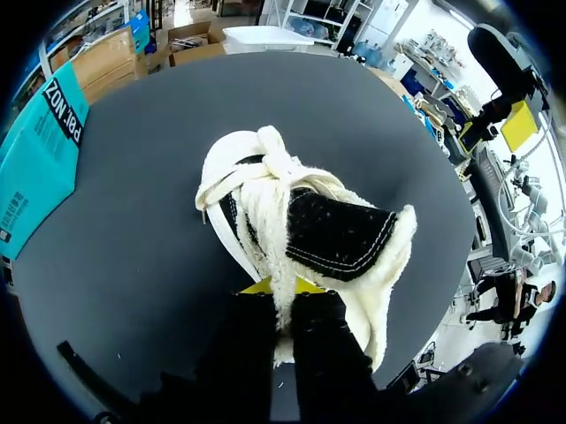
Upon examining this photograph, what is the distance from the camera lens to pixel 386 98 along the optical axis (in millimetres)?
398

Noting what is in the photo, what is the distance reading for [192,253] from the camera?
160 millimetres

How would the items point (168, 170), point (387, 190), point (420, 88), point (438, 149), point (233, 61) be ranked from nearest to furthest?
1. point (168, 170)
2. point (387, 190)
3. point (233, 61)
4. point (438, 149)
5. point (420, 88)

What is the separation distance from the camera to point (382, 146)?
0.290 m

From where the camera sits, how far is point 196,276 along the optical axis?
0.153 meters

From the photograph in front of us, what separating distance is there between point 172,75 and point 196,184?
28.0 cm

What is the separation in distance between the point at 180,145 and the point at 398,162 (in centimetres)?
34.6

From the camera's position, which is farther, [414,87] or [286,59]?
[414,87]

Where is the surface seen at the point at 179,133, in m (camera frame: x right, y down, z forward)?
(-0.139, -0.098, 0.205)

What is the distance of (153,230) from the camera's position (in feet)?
0.515

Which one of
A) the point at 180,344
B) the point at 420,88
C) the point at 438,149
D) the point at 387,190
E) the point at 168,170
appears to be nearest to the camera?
the point at 180,344

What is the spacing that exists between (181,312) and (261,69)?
0.421 m

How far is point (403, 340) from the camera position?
0.552 feet

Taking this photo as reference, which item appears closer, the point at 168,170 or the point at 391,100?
the point at 168,170

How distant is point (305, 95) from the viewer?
29.2 cm

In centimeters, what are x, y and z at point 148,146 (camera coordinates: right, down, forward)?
(-18.0, -8.1, 18.8)

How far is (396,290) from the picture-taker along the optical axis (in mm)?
194

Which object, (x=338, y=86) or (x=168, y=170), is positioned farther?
(x=338, y=86)

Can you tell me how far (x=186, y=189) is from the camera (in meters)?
0.182

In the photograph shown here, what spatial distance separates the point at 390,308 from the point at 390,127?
347 mm

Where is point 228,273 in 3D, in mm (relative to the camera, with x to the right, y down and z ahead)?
(-53, 62, 162)

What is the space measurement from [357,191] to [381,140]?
0.478 feet
